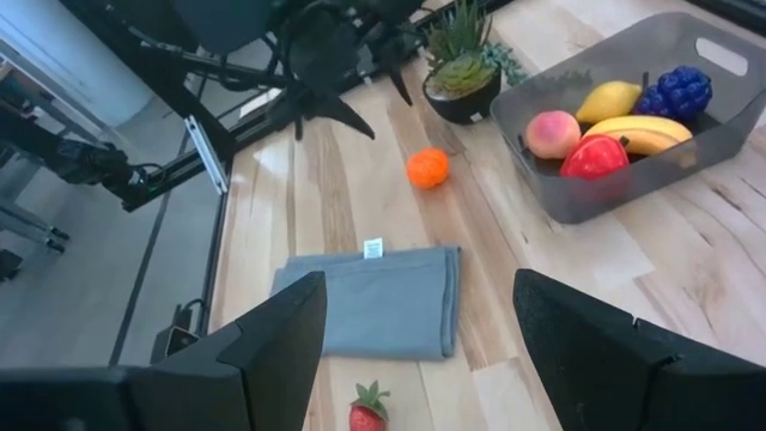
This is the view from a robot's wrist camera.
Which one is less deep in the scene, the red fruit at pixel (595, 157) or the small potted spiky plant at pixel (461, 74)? red fruit
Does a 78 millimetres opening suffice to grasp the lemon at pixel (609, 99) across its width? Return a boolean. true
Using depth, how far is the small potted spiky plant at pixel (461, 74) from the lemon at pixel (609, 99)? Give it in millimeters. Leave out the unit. 165
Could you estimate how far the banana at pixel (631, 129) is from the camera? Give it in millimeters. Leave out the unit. 365
